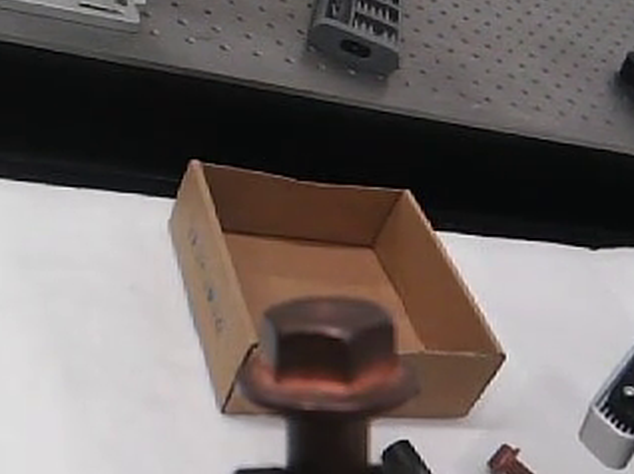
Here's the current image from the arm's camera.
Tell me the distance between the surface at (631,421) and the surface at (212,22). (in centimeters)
42.7 cm

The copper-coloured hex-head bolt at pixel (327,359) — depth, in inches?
4.0 in

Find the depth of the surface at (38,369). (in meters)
0.469 m

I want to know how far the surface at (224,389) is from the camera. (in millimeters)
485 mm

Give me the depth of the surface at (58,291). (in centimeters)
51.5 cm

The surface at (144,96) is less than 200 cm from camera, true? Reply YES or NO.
YES

